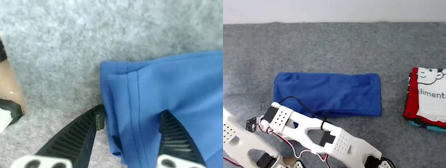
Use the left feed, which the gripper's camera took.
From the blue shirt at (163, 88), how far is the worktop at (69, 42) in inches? 2.6 inches
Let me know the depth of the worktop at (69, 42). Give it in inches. 3.7 inches
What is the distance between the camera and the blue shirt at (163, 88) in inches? 4.0 inches
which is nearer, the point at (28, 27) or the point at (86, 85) the point at (28, 27)
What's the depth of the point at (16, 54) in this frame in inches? 3.9 inches
